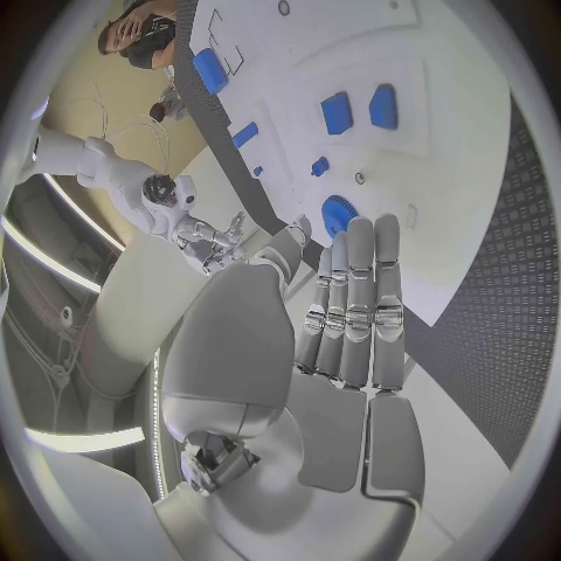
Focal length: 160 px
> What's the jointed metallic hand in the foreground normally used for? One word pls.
Grasping
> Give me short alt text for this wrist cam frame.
Robot hand reaching over a table of parts
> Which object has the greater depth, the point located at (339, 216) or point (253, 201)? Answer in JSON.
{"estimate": "point (253, 201)"}
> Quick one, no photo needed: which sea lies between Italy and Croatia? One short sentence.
The Adriatic Sea lies between Italy and Croatia.
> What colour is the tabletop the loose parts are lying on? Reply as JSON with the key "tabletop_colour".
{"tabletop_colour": "white"}
